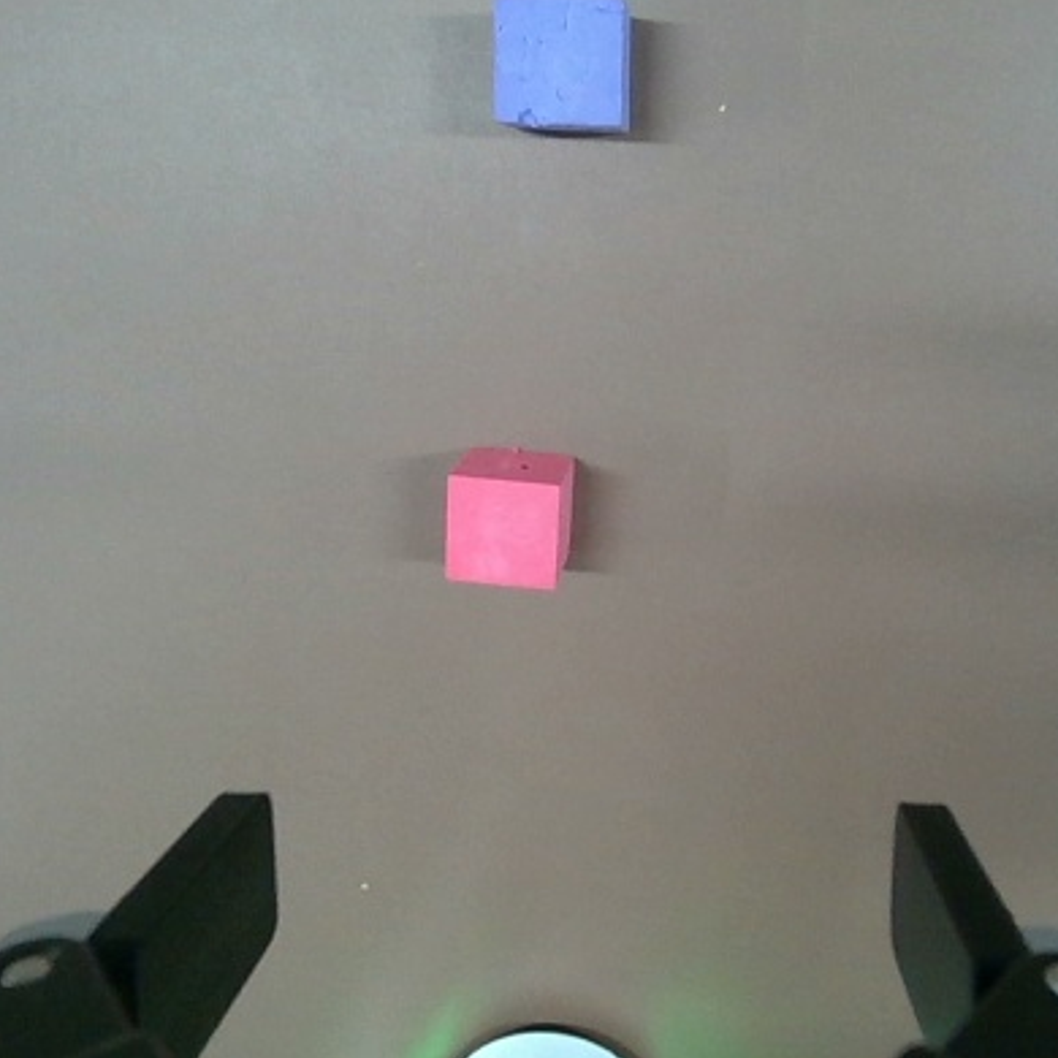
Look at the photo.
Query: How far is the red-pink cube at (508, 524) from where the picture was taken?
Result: Roughly 561 millimetres.
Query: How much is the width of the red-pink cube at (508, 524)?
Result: Roughly 68 millimetres.
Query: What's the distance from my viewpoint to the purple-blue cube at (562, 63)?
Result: Roughly 496 millimetres.
